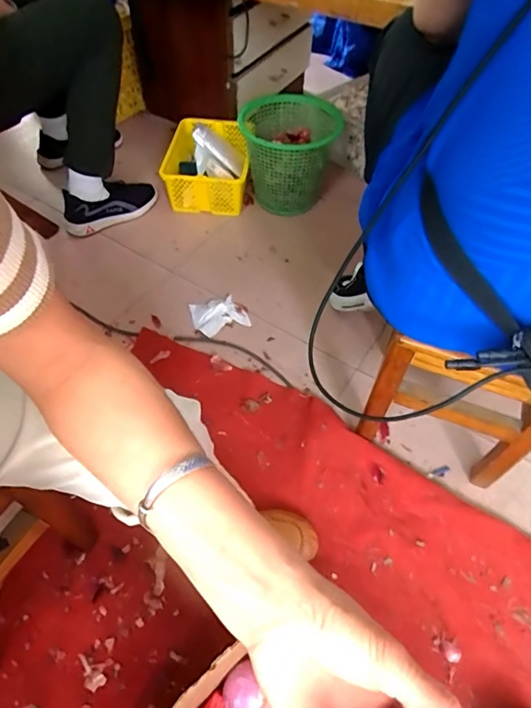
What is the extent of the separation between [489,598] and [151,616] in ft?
1.670

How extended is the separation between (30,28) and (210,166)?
465 mm

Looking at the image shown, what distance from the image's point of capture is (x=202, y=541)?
0.265 meters

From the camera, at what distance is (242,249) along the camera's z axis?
1127 millimetres

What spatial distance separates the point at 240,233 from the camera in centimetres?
116.2

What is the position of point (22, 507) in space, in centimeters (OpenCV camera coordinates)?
(-30.5, 19.3, 57.3)

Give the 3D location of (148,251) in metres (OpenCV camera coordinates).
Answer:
(-0.288, -0.253, 1.120)

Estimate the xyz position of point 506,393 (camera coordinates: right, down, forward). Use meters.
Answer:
(0.308, 0.050, 0.583)

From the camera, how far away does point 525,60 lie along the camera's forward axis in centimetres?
33.7

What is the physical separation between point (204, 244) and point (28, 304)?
924 mm

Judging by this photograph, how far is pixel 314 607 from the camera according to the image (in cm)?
24.6

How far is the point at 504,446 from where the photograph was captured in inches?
27.56

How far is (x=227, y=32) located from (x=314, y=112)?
0.308 m

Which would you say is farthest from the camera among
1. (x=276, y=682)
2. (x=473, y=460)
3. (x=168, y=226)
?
(x=168, y=226)

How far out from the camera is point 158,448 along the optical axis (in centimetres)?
28.7

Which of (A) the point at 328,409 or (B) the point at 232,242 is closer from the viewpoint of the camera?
(A) the point at 328,409

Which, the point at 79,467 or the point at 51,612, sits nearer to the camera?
the point at 79,467

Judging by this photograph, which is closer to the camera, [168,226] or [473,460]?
[473,460]

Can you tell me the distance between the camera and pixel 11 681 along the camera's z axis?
61.8 centimetres

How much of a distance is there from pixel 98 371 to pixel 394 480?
61.2 centimetres

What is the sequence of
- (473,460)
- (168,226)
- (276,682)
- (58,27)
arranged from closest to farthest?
(276,682), (473,460), (58,27), (168,226)

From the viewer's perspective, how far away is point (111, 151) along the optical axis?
1.115 m

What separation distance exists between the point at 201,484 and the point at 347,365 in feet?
2.280
